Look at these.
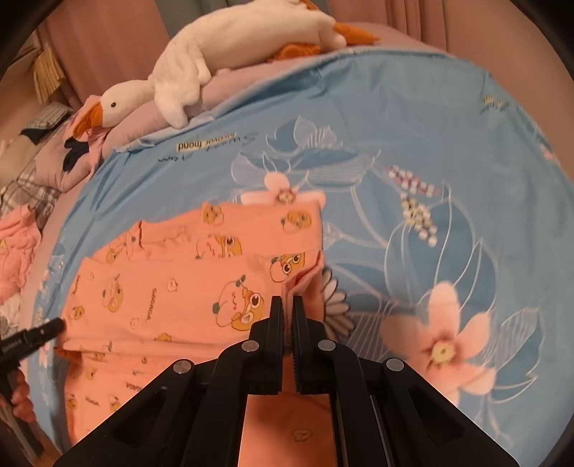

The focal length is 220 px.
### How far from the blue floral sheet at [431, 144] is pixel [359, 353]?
Approximately 26 centimetres

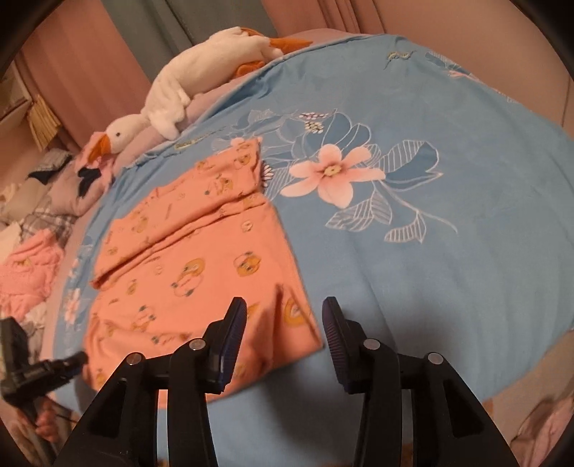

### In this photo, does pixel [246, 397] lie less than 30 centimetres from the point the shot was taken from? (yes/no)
Yes

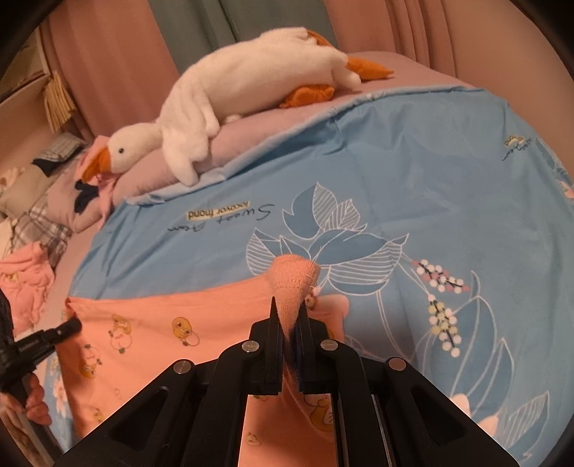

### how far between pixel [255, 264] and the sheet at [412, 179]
Approximately 24 centimetres

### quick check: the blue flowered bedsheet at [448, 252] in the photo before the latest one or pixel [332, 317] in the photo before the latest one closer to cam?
Pixel [332, 317] in the photo before the latest one

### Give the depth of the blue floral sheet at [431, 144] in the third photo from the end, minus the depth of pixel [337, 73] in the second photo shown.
-19 centimetres

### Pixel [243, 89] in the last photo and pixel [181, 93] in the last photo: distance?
Approximately 14 centimetres

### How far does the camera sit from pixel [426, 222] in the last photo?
Approximately 21 centimetres

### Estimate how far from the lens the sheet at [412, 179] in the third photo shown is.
Approximately 26 centimetres

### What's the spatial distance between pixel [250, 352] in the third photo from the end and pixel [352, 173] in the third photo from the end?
Approximately 20 centimetres

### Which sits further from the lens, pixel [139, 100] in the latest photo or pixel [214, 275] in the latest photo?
Pixel [139, 100] in the latest photo

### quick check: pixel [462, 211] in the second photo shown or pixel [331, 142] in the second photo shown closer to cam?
Pixel [462, 211] in the second photo shown

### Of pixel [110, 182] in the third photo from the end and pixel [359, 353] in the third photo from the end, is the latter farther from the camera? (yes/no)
No

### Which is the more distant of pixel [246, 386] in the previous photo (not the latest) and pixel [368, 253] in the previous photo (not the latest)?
Pixel [368, 253] in the previous photo (not the latest)

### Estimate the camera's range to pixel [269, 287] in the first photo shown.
Approximately 16 centimetres

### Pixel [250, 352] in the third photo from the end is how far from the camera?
Approximately 7 centimetres

